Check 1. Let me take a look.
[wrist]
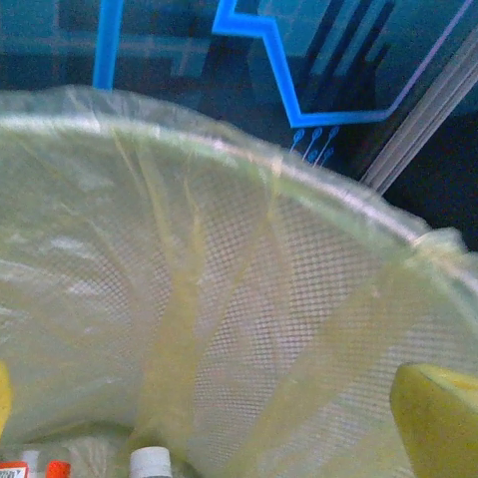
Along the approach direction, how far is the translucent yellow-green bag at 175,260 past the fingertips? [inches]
3.9 in
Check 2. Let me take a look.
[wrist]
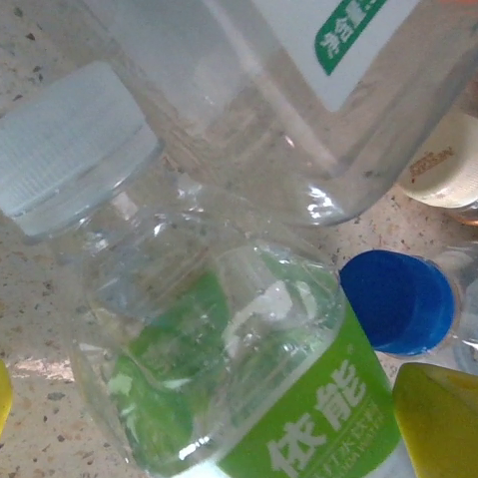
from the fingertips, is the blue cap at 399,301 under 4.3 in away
Yes
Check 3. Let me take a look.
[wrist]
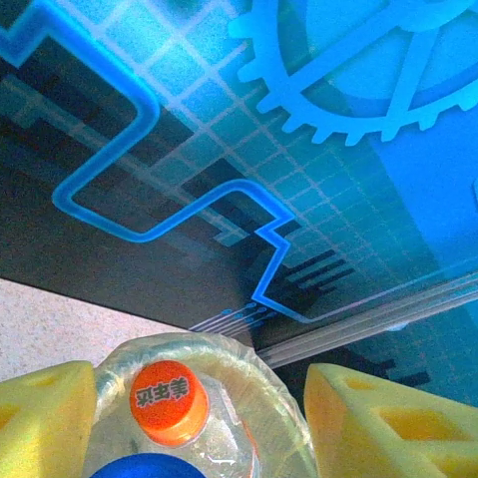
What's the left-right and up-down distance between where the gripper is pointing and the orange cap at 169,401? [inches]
Left: 0.5 in / down: 2.3 in
